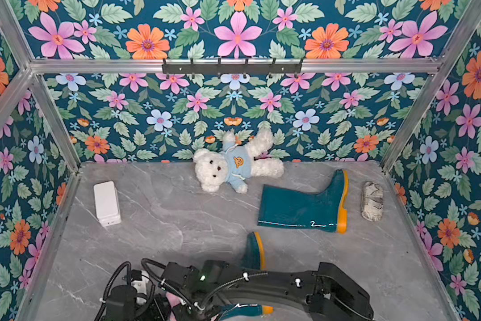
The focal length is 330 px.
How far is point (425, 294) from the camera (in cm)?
91.2
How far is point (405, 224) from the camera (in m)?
1.117
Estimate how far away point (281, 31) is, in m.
0.889
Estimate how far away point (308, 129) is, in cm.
115.2
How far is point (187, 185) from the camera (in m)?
1.170
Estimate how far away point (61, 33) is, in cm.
88.9
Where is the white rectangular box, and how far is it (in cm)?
(106, 204), 105.4 cm
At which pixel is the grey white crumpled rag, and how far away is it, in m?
(372, 205), 1.065 m
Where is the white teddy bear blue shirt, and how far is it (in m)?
(236, 162), 1.115 m
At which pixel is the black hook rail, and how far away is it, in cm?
(265, 66), 94.3 cm
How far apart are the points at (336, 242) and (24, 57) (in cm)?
105.9
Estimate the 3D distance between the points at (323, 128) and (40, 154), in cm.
95.9
